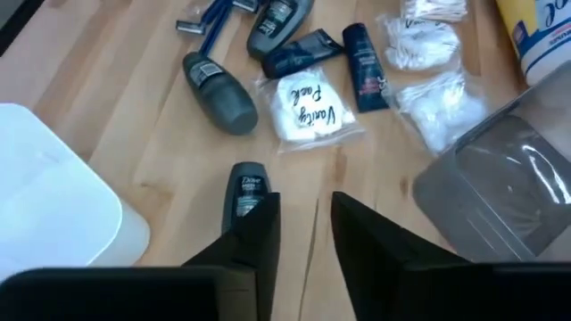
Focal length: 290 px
Query: What's the distance from my viewpoint to pixel (172, 78)?
Options: 65 cm | 32 cm | 93 cm | 46 cm
Result: 32 cm
Query: i need the depth for pixel (559, 169)
Options: 31 cm | 51 cm
Result: 31 cm
Query: How far is pixel (124, 125) from me, looking through this camera?
Options: 19 cm | 29 cm
Result: 29 cm
Query: camera to pixel (420, 16) distance pls
Options: 35 cm | 17 cm
Result: 35 cm
Query: which one closer to camera, pixel (491, 94) or pixel (304, 289)?
Options: pixel (491, 94) | pixel (304, 289)
Result: pixel (304, 289)
Query: What's the camera depth reading for pixel (437, 86)?
Options: 19 cm | 53 cm | 11 cm | 32 cm
Result: 32 cm
